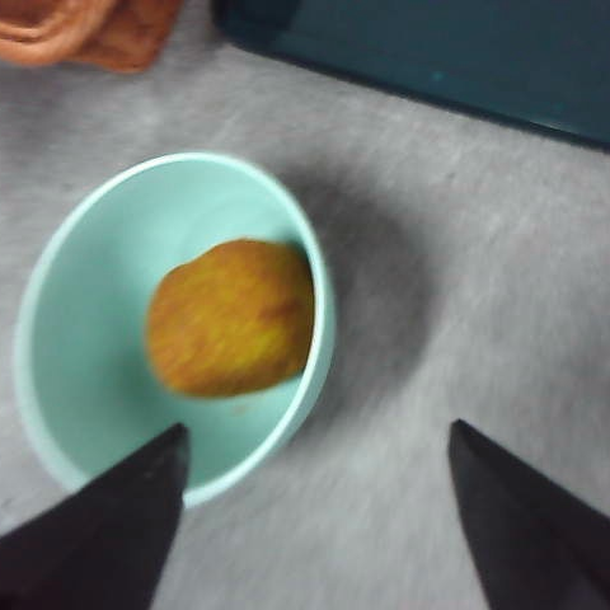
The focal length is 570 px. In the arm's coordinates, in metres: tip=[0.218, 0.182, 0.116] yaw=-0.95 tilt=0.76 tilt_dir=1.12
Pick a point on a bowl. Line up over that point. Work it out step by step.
Bowl: at (90, 305)
Spot straight below the gripper: (425, 454)
Gap right in the image ≈ -0.123 m
Gap up in the image ≈ 0.056 m
Image right, in the arm's axes = (cos(yaw), sin(yaw)) = (cos(-0.95), sin(-0.95)) = (0.582, -0.813)
Image up, in the arm's axes = (-sin(yaw), cos(yaw)) = (0.813, 0.582)
Move = gap right × image right + gap up × image up = -0.123 × (0.582, -0.813) + 0.056 × (0.813, 0.582) = (-0.026, 0.133) m
New position = tip + move = (0.218, 0.182) + (-0.026, 0.133) = (0.192, 0.315) m
Length of the move = √((-0.026)² + 0.133²) = 0.136 m
Lined up before the move (within 0.02 m)? 0.136 ≥ 0.02, so no
